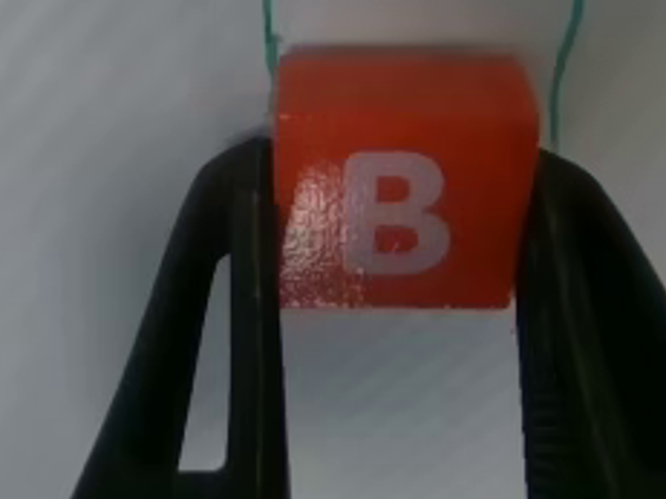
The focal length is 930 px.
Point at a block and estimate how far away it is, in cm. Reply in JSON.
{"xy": [405, 125], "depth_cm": 10.6}
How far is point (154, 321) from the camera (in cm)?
9.8
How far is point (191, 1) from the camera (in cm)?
11.3
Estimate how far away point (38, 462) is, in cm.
15.1
